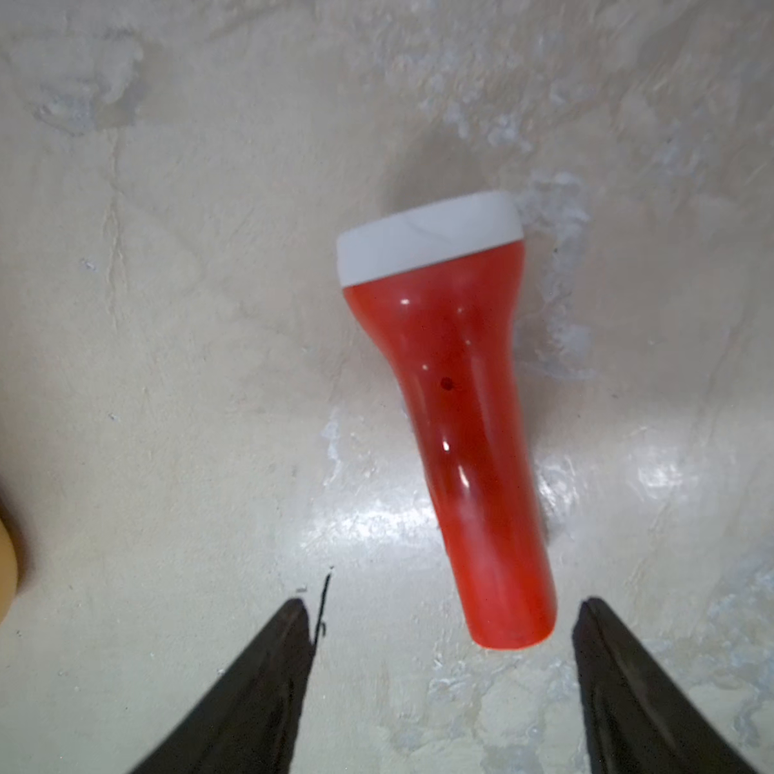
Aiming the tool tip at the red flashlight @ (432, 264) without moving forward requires 0.4cm left and 6.7cm up.
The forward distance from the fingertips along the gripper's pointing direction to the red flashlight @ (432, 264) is 3.4cm.
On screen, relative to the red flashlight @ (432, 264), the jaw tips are lower.
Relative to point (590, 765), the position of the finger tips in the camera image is higher.
